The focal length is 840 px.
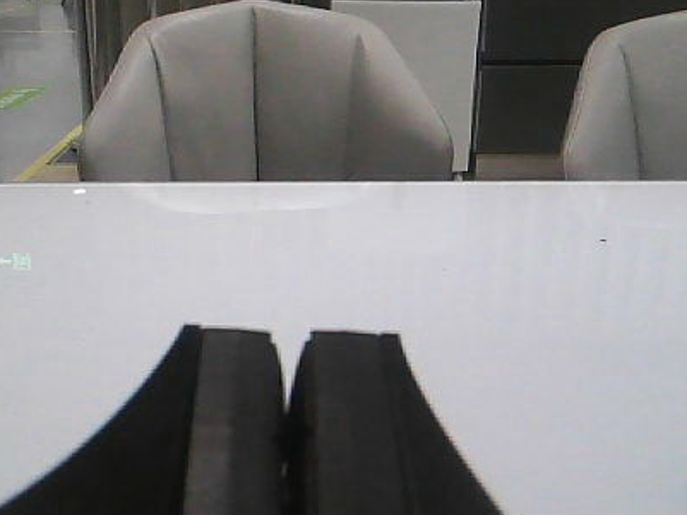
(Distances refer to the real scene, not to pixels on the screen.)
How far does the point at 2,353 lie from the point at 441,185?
517 millimetres

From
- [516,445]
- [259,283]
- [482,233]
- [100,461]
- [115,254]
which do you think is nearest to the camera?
[100,461]

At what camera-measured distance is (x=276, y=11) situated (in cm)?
119.5

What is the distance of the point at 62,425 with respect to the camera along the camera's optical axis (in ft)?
1.554

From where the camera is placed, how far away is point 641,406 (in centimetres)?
51.1

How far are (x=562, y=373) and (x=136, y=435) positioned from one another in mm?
483

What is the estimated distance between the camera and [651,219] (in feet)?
2.698

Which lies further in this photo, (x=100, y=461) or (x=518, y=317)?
(x=518, y=317)

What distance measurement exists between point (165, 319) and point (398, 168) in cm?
58.5

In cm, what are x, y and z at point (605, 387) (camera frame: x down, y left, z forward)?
(7.8, -15.8, 52.8)

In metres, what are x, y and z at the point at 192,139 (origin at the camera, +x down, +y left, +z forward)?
(-0.163, 0.208, 1.143)

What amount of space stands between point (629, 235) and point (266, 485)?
74.5cm

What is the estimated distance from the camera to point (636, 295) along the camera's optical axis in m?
0.656

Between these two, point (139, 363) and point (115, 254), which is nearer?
point (139, 363)

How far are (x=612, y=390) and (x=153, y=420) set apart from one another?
1.549 ft

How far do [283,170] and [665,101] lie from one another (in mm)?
510

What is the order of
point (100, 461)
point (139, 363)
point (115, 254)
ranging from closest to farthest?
point (100, 461) < point (139, 363) < point (115, 254)

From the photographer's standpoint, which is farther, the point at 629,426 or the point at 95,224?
the point at 95,224

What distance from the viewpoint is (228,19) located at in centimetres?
117.4

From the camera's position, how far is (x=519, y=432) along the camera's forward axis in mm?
480

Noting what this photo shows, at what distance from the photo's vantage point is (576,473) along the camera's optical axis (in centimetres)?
44.7

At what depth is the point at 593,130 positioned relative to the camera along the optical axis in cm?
104.6

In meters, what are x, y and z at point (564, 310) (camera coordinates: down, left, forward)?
(0.038, -0.160, 0.627)
